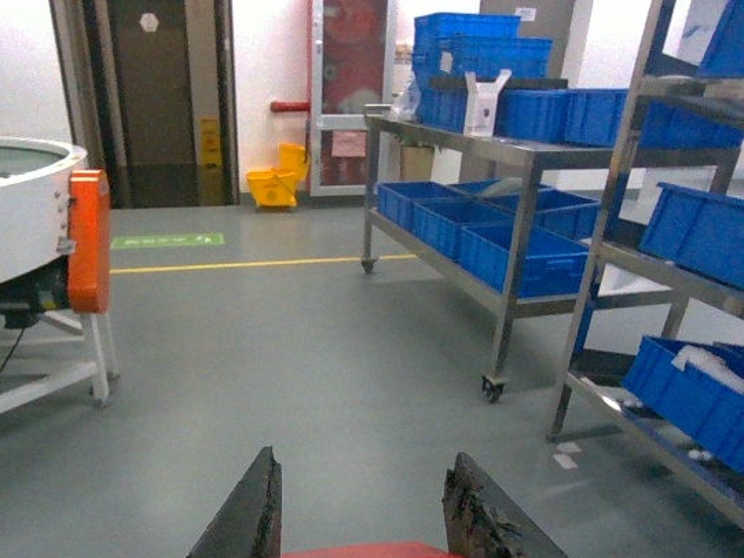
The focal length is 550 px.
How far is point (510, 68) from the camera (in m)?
2.25
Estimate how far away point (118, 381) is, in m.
2.11
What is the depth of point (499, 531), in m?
0.08
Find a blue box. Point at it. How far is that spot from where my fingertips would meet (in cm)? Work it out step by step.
Where the fingertips would meet: pixel (360, 468), depth ≈ 10.1 cm
Blue box: pixel (696, 227), depth ≈ 130.6 cm
Ahead = object depth − fingertip depth = 130.6 − 10.1 = 120.5 cm
Right of the fingertips ≈ 90.9 cm
Down from the fingertips ≈ -30.1 cm
Straight-line distance = √(ahead² + right² + down²) = √(120.5² + 90.9² + (-30.1)²) = 153.9 cm
